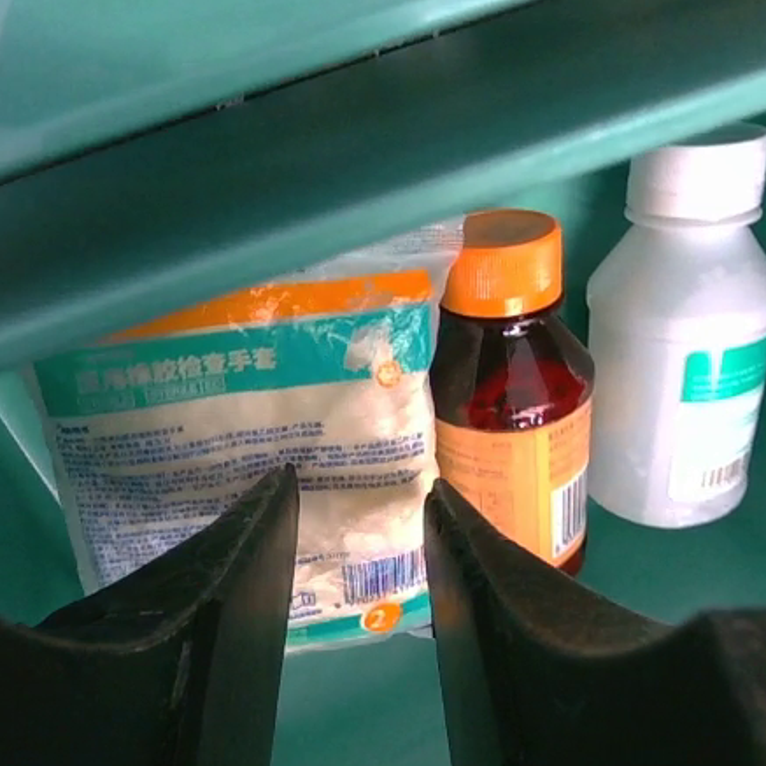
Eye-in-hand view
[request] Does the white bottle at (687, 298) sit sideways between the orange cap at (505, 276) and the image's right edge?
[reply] yes
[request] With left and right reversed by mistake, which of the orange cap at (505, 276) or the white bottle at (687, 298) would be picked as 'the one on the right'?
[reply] the orange cap
